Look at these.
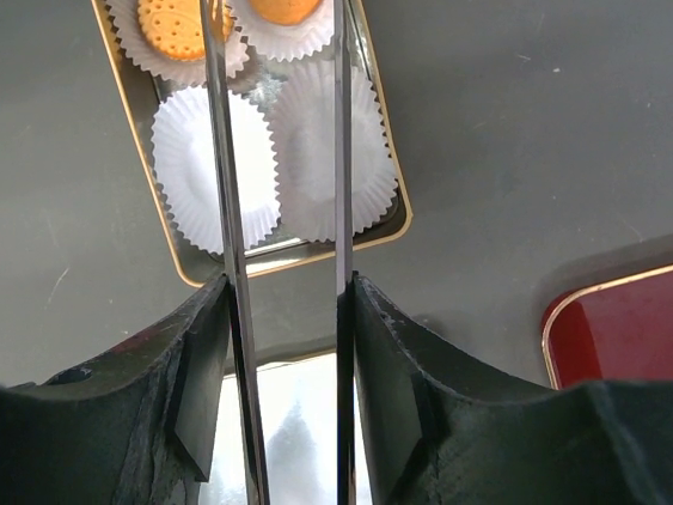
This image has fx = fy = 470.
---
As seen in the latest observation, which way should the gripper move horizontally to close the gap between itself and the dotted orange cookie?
Left
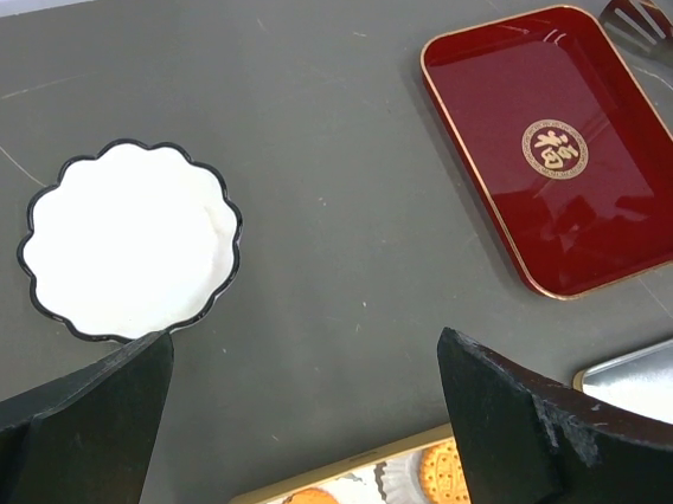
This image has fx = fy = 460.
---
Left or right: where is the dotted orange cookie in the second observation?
Right
